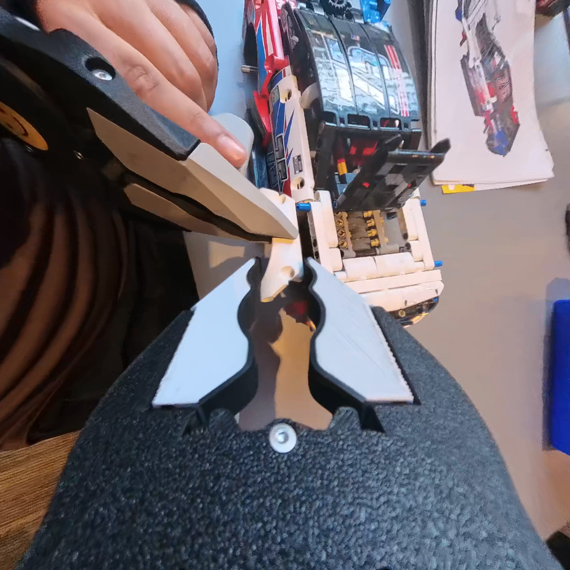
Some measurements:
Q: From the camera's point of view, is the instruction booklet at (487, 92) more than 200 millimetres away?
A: yes
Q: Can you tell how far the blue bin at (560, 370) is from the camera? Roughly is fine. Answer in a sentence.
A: Judging by eye, the blue bin at (560, 370) is 296 millimetres from the camera.
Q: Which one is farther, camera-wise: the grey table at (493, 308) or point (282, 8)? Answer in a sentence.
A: Of the grey table at (493, 308) and point (282, 8), the one sitting further away is the grey table at (493, 308).
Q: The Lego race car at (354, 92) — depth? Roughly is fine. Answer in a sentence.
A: Seen from the camera, the Lego race car at (354, 92) lies at a depth of 148 millimetres.
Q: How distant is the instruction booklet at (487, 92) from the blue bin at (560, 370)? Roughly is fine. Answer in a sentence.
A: A string stretched from the blue bin at (560, 370) to the instruction booklet at (487, 92) would measure 353 millimetres.
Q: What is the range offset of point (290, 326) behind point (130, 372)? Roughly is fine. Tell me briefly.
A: The extra depth of point (290, 326) over point (130, 372) is 144 millimetres.
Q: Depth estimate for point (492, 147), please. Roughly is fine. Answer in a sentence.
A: The estimated depth of point (492, 147) from the camera is 295 millimetres.
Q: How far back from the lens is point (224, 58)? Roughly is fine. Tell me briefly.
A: The camera depth at point (224, 58) is 206 millimetres.
